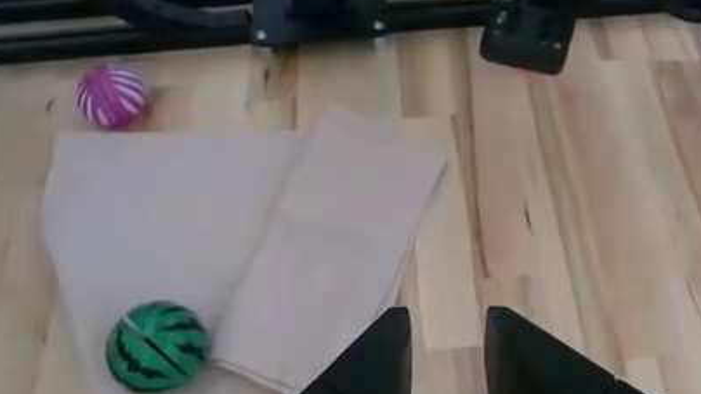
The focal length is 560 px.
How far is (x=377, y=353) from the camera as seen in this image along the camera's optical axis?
0.267 ft

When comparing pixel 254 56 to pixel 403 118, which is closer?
pixel 403 118

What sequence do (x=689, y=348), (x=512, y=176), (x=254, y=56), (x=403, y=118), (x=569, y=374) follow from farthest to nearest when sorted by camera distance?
(x=254, y=56) > (x=403, y=118) > (x=512, y=176) > (x=689, y=348) > (x=569, y=374)

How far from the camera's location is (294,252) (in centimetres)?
42.8

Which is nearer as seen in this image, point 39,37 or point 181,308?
point 181,308

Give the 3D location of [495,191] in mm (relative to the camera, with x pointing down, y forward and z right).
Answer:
(-4, 447, 117)

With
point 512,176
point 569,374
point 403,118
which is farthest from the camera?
point 403,118

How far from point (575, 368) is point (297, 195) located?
384 millimetres

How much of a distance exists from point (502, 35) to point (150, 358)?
0.30 meters

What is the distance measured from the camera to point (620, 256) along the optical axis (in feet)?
1.34

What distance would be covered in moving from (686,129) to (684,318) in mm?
171

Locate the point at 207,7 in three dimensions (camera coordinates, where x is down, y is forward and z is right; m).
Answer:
(-0.185, 0.581, -0.139)

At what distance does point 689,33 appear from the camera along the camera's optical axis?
20.05 inches

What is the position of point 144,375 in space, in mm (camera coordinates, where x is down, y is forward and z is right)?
(110, 352, -126)

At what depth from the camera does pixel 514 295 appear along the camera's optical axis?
0.40 meters

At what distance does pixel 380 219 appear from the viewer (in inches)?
17.26

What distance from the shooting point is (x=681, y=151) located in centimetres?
44.6

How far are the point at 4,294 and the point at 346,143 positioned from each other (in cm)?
28.7

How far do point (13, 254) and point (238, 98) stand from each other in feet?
0.72

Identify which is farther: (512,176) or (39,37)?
(39,37)

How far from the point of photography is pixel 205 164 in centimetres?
48.6

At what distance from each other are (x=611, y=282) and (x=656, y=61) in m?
0.23

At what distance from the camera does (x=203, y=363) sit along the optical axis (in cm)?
39.2
